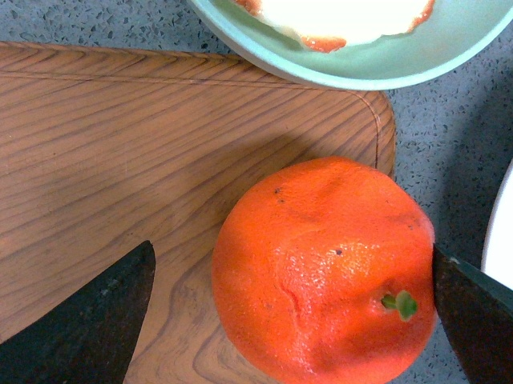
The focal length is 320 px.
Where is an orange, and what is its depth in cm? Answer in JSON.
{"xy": [321, 271], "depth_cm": 8.5}
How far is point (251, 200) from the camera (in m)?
0.100
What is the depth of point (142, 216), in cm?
12.8
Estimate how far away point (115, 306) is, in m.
0.077
